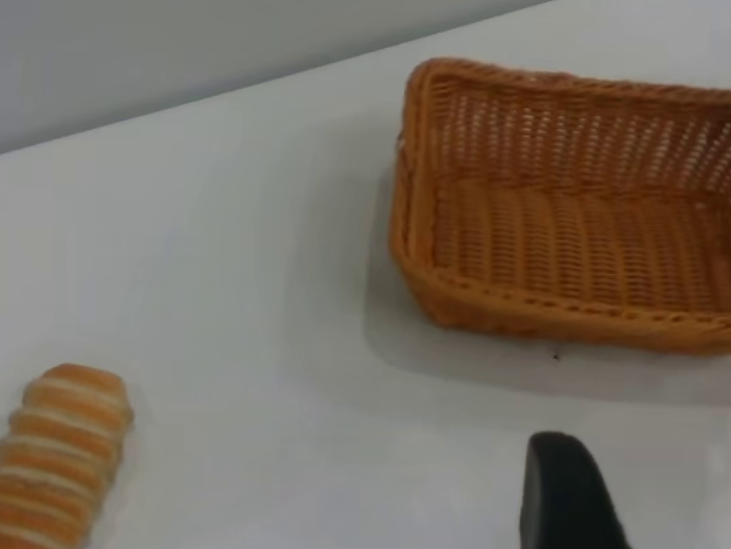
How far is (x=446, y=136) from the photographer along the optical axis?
0.638m

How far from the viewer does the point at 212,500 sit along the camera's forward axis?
0.480 metres

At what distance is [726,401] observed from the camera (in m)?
0.563

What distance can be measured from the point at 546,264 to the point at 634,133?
0.126 m

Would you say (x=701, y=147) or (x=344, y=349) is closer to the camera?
(x=344, y=349)

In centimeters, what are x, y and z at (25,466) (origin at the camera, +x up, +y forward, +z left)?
(-10.0, 44.0, 17.8)

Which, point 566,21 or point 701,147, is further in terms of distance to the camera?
point 566,21

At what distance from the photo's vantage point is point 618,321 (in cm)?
49.0

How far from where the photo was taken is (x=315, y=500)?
487mm

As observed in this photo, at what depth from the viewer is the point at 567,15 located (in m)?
0.818

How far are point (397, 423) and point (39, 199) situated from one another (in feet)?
1.010

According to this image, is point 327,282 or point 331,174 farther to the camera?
point 331,174

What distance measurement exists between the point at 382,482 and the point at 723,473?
217 millimetres

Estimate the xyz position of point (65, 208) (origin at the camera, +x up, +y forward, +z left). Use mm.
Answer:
(47, 609, 216)

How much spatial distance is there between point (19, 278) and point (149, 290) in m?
0.085

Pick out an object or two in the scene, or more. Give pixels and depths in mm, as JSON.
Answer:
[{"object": "bread", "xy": [40, 492], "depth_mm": 432}, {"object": "basket", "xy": [566, 315], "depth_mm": 496}]

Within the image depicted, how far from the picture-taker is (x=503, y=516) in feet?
1.620

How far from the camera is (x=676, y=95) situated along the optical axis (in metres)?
0.618
